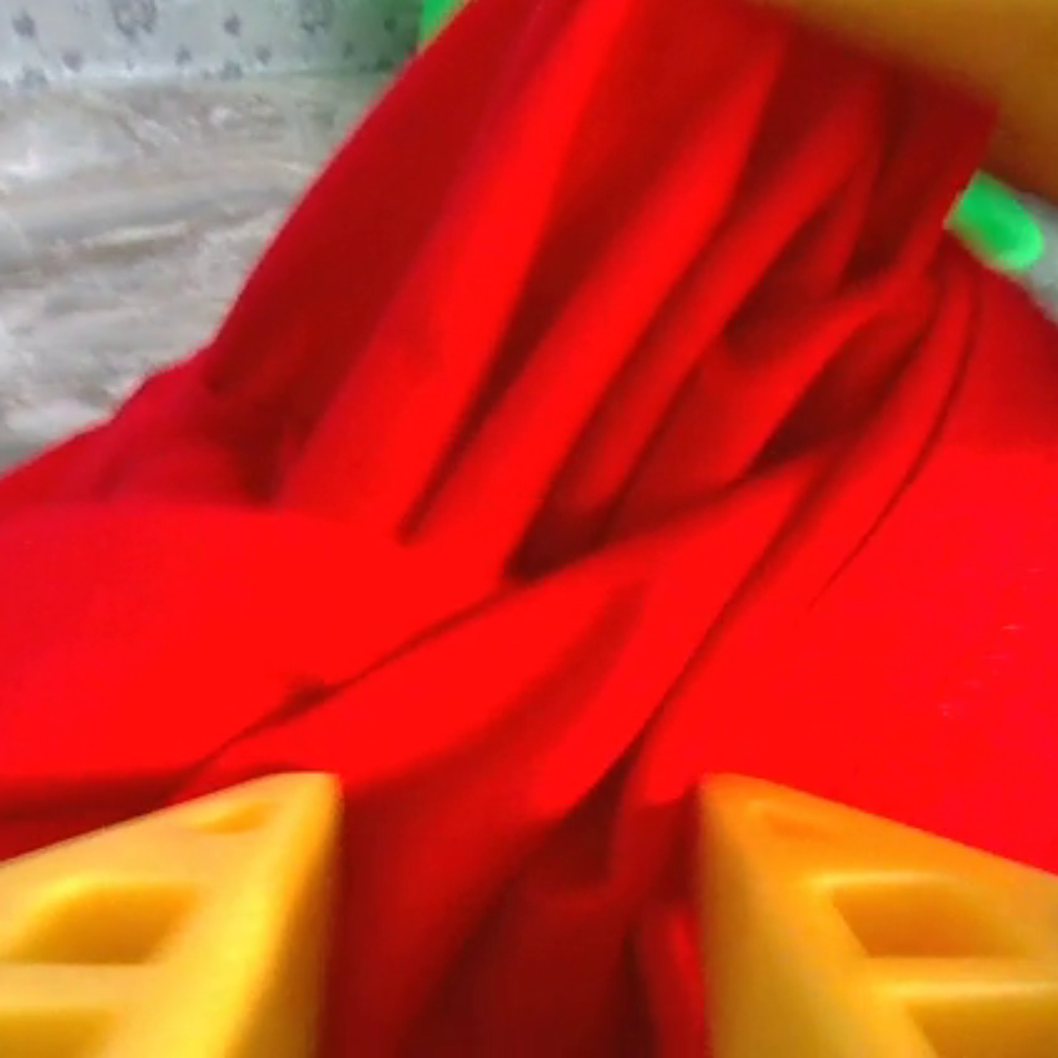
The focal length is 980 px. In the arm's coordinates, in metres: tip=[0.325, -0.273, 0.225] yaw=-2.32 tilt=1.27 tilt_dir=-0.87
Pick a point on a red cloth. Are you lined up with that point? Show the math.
Red cloth: pixel (615, 457)
Going straight down, the gripper lands at: (510, 828)
Gap right in the picture ~ -0.004 m
Gap up in the picture ~ 0.016 m
Picture right, in the arm's axes = (cos(yaw), sin(yaw)) = (cos(-2.32), sin(-2.32)) = (-0.681, -0.732)
Picture up, in the arm's axes = (-sin(yaw), cos(yaw)) = (0.732, -0.681)
Move = gap right * picture right + gap up * picture up = -0.004 * (-0.681, -0.732) + 0.016 * (0.732, -0.681) = (0.014, -0.008) m
New position = tip + move = (0.325, -0.273) + (0.014, -0.008) = (0.339, -0.281) m
Distance to move = sqrt(0.014**2 + (-0.008)**2) = 0.016 m
Lined up (within 0.02 m)? 0.016 < 0.02, so yes
